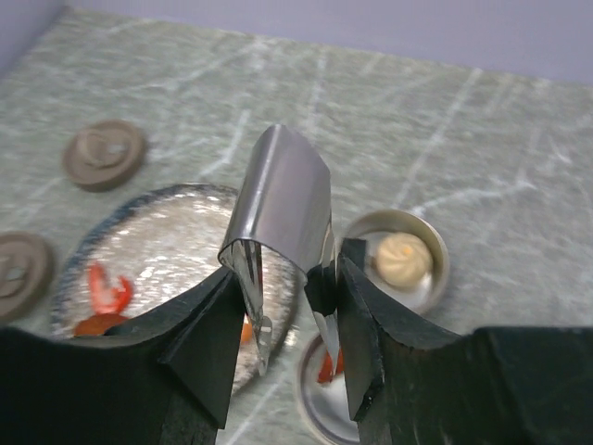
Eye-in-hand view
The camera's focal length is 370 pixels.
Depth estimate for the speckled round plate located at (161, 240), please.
~445 mm.
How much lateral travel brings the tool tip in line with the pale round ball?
107 mm to the right.
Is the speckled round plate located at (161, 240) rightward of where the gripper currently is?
No.
